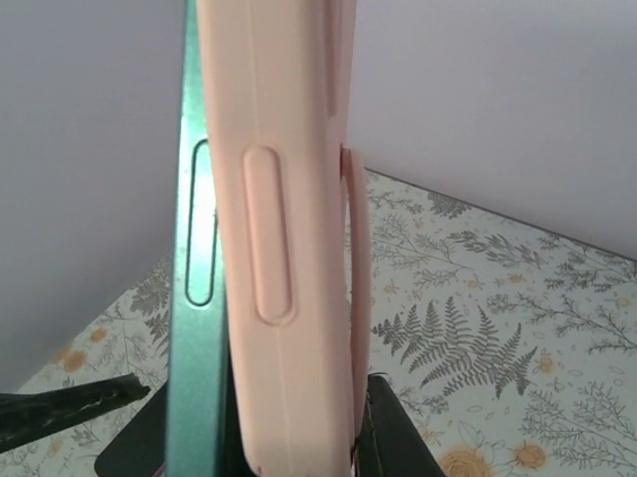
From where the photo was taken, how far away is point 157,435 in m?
0.484

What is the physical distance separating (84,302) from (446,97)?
54.0 centimetres

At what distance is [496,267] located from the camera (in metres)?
0.500

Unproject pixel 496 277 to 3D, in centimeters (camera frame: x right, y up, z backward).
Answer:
(18.2, -4.0, -49.2)

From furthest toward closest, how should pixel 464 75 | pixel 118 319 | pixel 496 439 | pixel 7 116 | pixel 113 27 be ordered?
pixel 118 319 → pixel 113 27 → pixel 7 116 → pixel 464 75 → pixel 496 439

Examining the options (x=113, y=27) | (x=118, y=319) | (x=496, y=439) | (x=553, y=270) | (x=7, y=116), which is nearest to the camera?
(x=496, y=439)

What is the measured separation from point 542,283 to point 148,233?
52.4cm

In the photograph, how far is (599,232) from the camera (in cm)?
47.2

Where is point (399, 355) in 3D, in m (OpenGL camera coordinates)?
(0.079, -0.113, -0.469)

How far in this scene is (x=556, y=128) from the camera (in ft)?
1.373

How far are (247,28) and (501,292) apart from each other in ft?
1.572

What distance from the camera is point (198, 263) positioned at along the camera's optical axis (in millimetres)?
61

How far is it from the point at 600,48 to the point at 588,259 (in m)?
0.215

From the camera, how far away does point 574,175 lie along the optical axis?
442 mm

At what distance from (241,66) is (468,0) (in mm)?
406

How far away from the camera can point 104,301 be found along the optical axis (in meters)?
0.695

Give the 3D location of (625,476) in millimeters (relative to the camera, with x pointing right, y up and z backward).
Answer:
(225, -175, -348)

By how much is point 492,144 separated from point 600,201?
0.114m

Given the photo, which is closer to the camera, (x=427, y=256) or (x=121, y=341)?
(x=427, y=256)

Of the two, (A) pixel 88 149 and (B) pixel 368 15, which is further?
(A) pixel 88 149

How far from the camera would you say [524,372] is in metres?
0.421

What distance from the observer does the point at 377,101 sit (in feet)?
1.829
